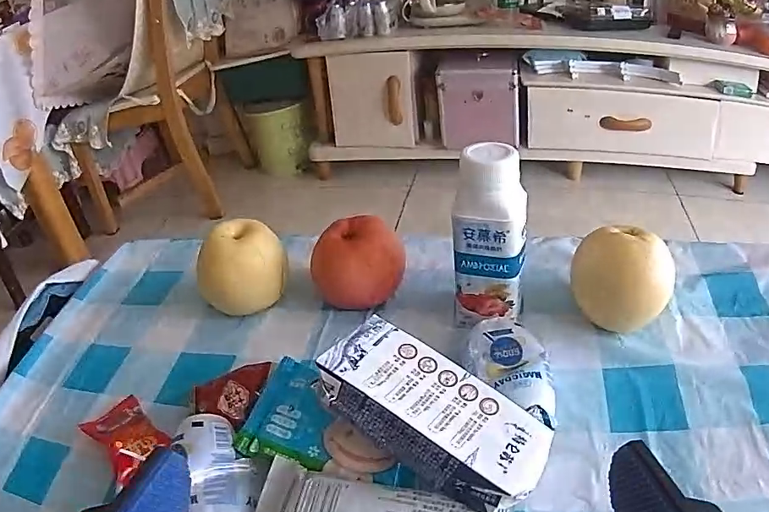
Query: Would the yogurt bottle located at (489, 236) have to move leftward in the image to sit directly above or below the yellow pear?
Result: Yes
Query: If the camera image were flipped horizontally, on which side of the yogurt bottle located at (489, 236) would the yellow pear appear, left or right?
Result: Right
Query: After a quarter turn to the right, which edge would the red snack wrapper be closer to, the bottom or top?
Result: Top
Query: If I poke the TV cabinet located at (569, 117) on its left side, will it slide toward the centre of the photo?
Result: No
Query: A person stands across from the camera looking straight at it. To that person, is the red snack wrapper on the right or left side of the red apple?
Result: Right
